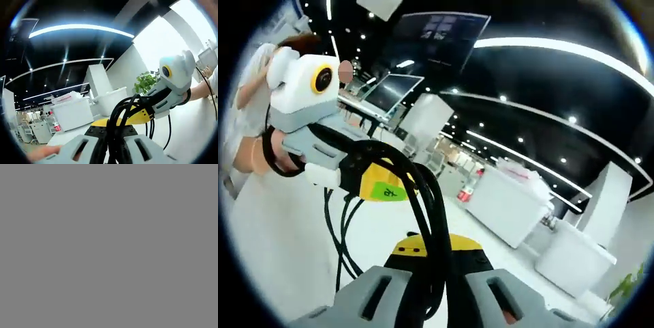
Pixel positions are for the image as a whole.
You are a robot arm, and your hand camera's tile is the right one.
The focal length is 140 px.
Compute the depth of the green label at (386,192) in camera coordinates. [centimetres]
Approximately 10.7 cm.
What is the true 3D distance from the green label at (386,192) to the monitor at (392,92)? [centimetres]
Approximately 61.6 cm.
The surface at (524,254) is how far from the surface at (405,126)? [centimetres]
Approximately 453.7 cm.
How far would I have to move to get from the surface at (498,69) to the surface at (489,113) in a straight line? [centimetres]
Approximately 177.0 cm.
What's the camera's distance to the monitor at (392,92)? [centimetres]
Approximately 57.4 cm.
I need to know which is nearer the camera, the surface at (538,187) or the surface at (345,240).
The surface at (345,240).
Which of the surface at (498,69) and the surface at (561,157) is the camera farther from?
The surface at (561,157).
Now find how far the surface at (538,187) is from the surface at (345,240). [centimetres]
Approximately 69.5 cm.
